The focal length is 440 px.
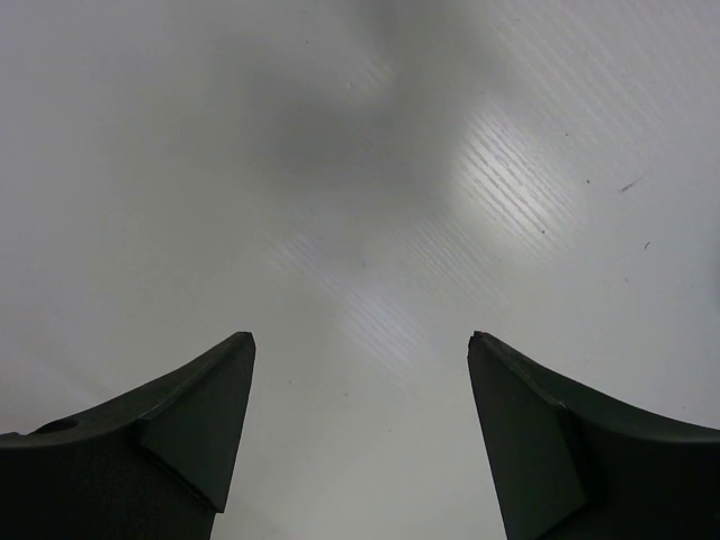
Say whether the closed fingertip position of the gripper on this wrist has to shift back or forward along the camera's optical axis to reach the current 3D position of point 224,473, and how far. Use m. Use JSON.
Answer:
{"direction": "back", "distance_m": 0.033}

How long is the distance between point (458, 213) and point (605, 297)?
0.348ft

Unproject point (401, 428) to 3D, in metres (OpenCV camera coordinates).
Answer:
(0.024, 0.113, 0.328)

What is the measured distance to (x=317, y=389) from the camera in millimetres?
319

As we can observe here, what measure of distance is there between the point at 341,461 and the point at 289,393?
7.6cm

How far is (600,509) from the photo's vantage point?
6.8 centimetres

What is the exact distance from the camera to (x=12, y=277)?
300 millimetres

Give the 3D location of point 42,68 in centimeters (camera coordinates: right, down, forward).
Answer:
(-17.7, -11.2, 23.7)

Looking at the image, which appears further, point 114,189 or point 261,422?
point 261,422

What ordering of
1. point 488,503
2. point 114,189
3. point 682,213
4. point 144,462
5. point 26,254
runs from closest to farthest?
1. point 144,462
2. point 682,213
3. point 114,189
4. point 26,254
5. point 488,503

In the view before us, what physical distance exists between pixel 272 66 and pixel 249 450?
0.927ft

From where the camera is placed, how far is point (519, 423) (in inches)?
3.94

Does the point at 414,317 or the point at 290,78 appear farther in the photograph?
the point at 414,317

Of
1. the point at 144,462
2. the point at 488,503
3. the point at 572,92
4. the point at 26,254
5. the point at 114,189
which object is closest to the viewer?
the point at 144,462

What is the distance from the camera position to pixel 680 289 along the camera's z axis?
0.855 feet

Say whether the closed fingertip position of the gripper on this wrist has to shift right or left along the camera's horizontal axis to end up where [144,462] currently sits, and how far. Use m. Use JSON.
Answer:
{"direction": "left", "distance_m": 0.035}

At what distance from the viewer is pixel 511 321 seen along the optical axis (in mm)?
280

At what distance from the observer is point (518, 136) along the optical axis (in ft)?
0.76

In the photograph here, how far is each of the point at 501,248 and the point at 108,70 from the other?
0.780ft

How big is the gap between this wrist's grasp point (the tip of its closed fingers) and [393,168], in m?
0.13

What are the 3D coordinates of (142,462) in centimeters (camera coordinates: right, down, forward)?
(-3.8, 3.1, 7.4)

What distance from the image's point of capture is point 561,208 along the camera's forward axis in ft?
0.81

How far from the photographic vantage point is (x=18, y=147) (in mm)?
258

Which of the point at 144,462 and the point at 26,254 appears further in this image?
the point at 26,254

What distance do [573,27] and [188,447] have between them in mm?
235

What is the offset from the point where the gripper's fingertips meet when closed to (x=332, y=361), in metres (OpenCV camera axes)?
(-0.022, 0.038, 0.158)

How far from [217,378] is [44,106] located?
0.23m
